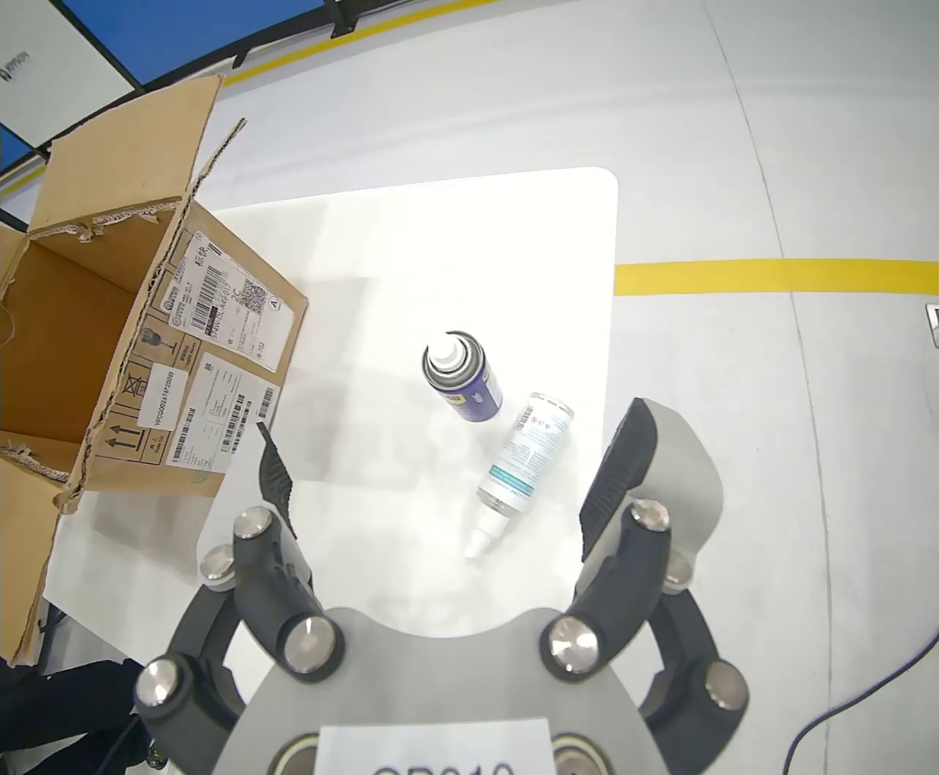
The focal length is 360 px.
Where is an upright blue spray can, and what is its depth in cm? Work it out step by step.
Location: (465, 383)
Edge pixels: (442, 396), (486, 359)
Apparent size = sqrt((486 - 442)**2 + (396 - 359)**2) = 57 px
Real size ~ 3.9 cm
Distance = focal length * real size / apparent size = 360 * 3.9 / 57 = 24.6 cm
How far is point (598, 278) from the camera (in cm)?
32.5
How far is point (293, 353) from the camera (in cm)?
40.1
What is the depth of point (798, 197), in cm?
92.9
